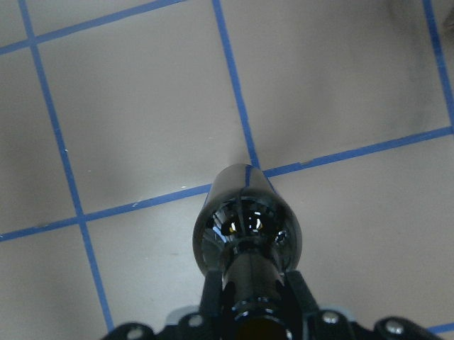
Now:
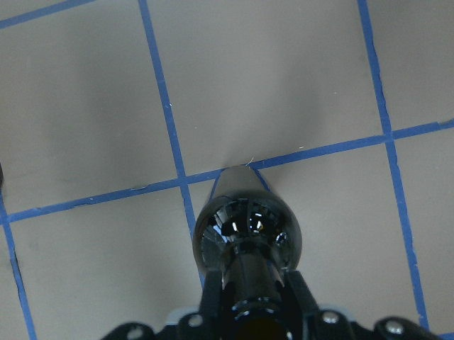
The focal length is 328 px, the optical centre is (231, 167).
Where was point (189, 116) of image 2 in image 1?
[84, 160]
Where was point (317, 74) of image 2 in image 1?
[194, 122]
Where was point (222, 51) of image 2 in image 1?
[110, 101]
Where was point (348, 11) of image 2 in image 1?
[219, 65]
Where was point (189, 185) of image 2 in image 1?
[87, 223]
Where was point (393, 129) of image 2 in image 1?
[262, 169]
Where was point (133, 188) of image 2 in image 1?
[37, 226]
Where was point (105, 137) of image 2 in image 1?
[9, 181]
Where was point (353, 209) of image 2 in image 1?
hidden
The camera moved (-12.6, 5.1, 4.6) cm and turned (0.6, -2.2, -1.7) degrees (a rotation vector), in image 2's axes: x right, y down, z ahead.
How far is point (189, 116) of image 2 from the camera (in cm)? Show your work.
In image 1: (84, 160)
Lens distortion: small
Corrected for the turn = (84, 160) rotated by (-0.6, 2.2, 1.7) degrees = (99, 159)
Disparity in x = 99 − 189 = -90 px
Pixels from centre = 99 − 231 = -132 px
Depth = (focal length × move right − pixels from centre × move ahead) / disparity = (328 × (-12.6) − (-132) × 4.6) / (-90) = (-4132.8 − (-607.2)) / (-90) = -3525.6 / (-90) = 39.2 cm
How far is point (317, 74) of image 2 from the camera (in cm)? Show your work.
In image 1: (194, 122)
Lens distortion: small
Corrected for the turn = (194, 122) rotated by (-0.6, 2.2, 1.7) degrees = (208, 125)
Disparity in x = 208 − 317 = -109 px
Pixels from centre = 208 − 231 = -23 px
Depth = (focal length × move right − pixels from centre × move ahead) / disparity = (328 × (-12.6) − (-23) × 4.6) / (-109) = (-4132.8 − (-105.8)) / (-109) = -4027 / (-109) = 36.9 cm
